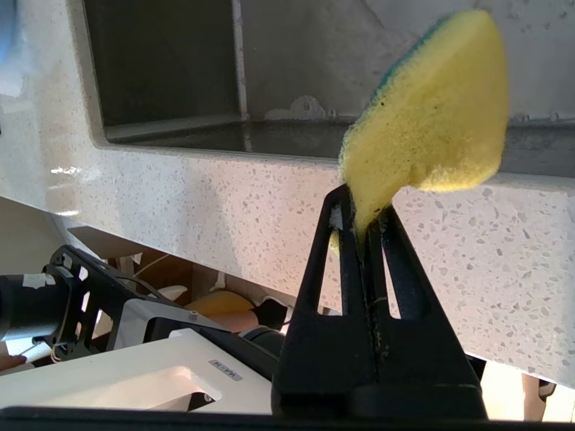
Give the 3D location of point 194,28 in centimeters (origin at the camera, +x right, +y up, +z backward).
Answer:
(-12.0, 24.5, -51.5)

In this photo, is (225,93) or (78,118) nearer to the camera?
(78,118)

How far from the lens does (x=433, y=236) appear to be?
0.674ft

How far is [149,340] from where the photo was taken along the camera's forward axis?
0.461 metres

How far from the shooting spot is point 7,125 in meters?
0.594

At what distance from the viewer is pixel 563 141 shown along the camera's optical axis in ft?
0.841

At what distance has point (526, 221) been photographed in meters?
0.173

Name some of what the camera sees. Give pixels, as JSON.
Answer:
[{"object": "sponge", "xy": [432, 126]}]

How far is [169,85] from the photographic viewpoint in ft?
1.637

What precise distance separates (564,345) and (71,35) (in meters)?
0.496

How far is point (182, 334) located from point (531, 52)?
1.448ft

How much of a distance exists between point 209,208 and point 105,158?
6.67 inches

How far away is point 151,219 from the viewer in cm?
39.2

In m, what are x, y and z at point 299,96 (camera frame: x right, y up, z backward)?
(0.016, 0.157, -0.509)

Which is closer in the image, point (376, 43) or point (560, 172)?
point (560, 172)

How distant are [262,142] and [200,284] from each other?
1616 millimetres

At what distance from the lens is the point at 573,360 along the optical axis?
17.2cm

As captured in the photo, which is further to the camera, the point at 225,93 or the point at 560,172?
the point at 225,93
